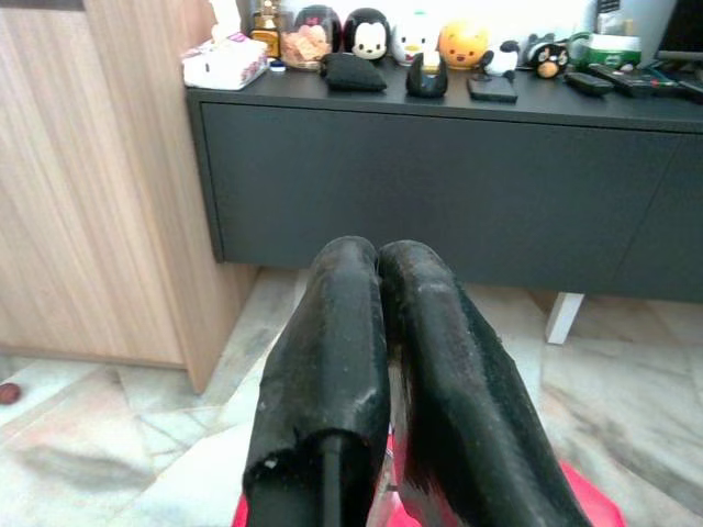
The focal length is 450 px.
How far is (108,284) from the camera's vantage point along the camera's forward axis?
739 mm

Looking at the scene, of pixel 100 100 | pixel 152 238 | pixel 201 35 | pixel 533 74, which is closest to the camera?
pixel 100 100

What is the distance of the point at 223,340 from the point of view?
97.2 cm

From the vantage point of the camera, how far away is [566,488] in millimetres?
54

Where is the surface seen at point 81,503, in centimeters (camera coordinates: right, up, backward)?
(-43.5, -40.2, -71.4)

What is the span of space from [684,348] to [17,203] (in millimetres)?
1381

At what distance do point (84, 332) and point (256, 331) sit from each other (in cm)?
35.9

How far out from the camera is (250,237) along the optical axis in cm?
85.7

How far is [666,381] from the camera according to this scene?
0.952 metres

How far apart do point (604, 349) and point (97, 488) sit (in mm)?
1075

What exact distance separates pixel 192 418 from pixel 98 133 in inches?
21.45

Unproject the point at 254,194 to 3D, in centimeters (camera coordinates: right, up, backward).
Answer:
(-17.4, 11.1, -80.3)

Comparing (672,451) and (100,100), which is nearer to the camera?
(100,100)

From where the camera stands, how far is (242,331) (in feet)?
3.422

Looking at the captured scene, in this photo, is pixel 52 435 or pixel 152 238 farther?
pixel 52 435

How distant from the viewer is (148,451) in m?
0.788

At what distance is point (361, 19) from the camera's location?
0.910m

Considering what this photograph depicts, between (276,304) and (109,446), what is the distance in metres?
0.472

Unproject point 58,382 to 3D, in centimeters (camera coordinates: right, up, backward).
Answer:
(-59.7, -26.0, -90.1)

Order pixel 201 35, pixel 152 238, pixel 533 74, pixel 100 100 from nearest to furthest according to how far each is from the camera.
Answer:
pixel 100 100, pixel 152 238, pixel 201 35, pixel 533 74

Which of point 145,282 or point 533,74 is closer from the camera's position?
point 145,282

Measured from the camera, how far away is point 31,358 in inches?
37.50

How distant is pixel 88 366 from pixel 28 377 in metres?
0.112
